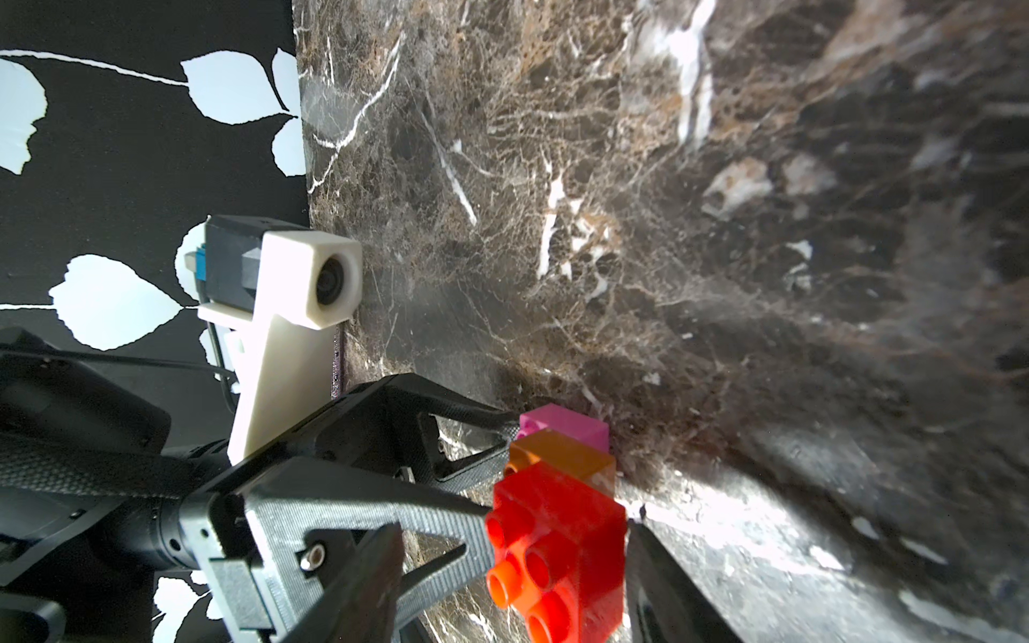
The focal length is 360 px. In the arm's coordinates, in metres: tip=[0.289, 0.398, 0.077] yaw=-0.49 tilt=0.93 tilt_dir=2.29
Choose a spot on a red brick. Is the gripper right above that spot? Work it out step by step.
Red brick: at (563, 529)
Going straight down, the gripper lands at: (529, 526)
Offset right in the picture ≈ 0.009 m
Offset up in the picture ≈ 0.004 m
Picture right, in the arm's axes = (cos(yaw), sin(yaw)) = (cos(-0.49), sin(-0.49)) = (0.882, -0.471)
Picture up, in the arm's axes = (-sin(yaw), cos(yaw)) = (0.471, 0.882)
Move = offset right × picture right + offset up × picture up = 0.009 × (0.882, -0.471) + 0.004 × (0.471, 0.882) = (0.010, -0.001) m
Goal = tip + move = (0.289, 0.398) + (0.010, -0.001) = (0.299, 0.397) m
Length of the move = √(0.010² + (-0.001)²) = 0.010 m
Lined up (within 0.02 m)? 0.010 < 0.02, so yes
